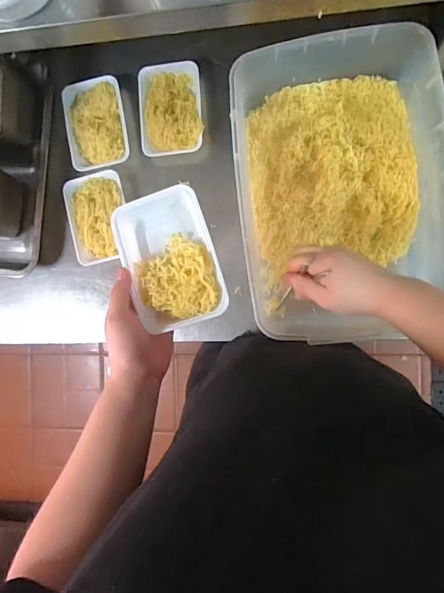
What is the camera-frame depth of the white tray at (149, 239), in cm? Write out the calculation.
Opposite edges: (147, 195), (188, 325)
True span parallel to the image plane ~ 17.0 cm
Span in pixels = sqrt((188 - 147)**2 + (325 - 195)**2) = 136 px
Focal length ~ 400 px
Depth = focal length * true span / span in pixels = 400 * 17.0 / 136 = 50.0 cm
